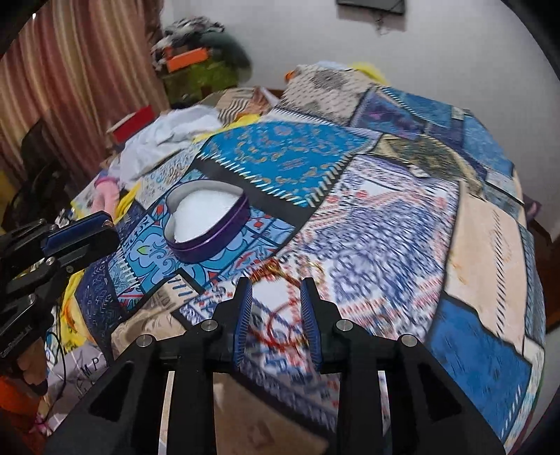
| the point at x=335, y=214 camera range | 9.4 in |
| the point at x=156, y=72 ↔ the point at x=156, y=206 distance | 65.7 in |
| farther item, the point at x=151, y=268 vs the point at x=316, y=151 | the point at x=316, y=151 |
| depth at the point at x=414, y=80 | 33.4 in |
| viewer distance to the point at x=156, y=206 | 11.2 in |
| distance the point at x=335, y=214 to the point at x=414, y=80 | 52.5 in |
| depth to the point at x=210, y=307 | 5.7 in |
